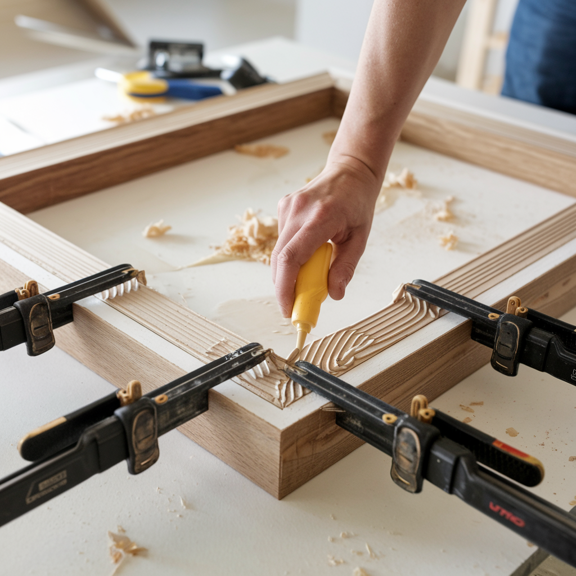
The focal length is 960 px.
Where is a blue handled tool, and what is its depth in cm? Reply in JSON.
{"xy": [158, 86], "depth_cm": 148.0}
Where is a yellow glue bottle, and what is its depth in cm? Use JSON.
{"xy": [310, 292], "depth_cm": 86.8}
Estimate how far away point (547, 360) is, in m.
0.84
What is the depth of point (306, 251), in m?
0.88
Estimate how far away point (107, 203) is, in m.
1.17
